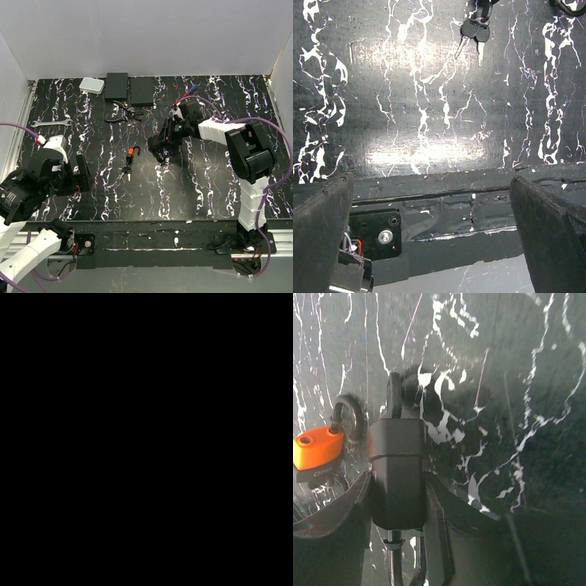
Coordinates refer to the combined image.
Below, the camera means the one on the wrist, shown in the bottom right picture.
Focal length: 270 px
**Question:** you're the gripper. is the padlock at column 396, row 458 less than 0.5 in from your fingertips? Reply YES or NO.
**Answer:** NO

